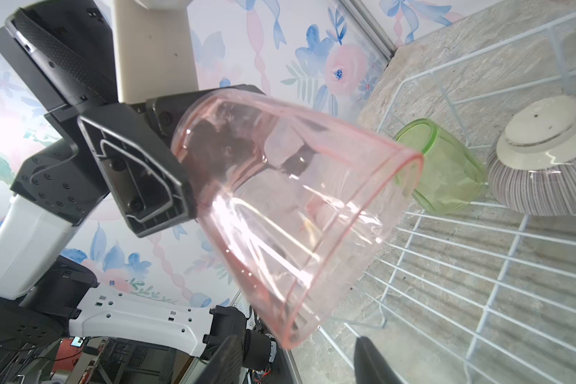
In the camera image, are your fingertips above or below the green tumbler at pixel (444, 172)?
below
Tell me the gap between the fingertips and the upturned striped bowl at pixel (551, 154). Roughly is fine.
0.25 meters
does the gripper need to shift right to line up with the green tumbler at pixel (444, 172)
yes
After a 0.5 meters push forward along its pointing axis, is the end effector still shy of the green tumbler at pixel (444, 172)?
no
